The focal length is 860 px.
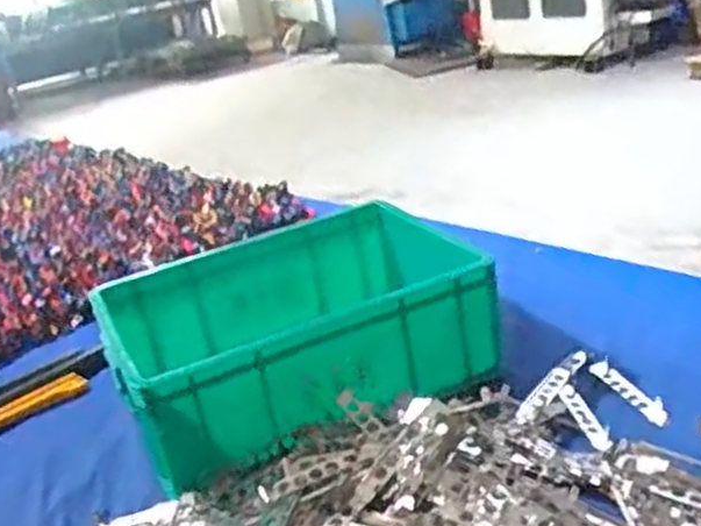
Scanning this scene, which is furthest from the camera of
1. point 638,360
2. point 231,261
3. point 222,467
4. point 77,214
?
point 77,214

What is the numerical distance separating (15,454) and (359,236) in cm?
52.5

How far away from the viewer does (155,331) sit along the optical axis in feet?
3.61

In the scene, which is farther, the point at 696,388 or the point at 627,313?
the point at 627,313

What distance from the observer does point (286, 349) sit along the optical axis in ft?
2.83

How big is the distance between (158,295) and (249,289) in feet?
0.41

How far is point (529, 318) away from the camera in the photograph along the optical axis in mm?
1070

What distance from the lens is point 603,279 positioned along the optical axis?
1.25 meters

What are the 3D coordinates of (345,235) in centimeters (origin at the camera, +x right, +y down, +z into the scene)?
(-0.6, -3.8, 119.7)

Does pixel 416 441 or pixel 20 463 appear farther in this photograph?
pixel 20 463

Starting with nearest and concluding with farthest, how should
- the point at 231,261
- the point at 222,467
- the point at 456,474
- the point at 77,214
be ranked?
the point at 456,474, the point at 222,467, the point at 231,261, the point at 77,214

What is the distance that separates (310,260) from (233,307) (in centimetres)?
12.6

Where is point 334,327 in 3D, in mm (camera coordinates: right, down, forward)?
(-17, 67, 883)

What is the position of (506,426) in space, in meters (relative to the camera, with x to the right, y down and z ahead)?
(0.155, 0.162, 0.845)

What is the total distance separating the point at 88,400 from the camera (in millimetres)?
1127

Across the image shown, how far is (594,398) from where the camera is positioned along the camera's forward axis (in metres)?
0.91

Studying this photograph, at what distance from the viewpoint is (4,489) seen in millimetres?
940

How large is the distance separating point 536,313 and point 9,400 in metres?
0.71

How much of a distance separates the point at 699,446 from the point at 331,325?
0.38 metres

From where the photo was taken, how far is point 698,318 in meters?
1.10

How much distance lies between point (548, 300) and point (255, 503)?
51.4cm

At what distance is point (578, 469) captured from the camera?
0.79 metres
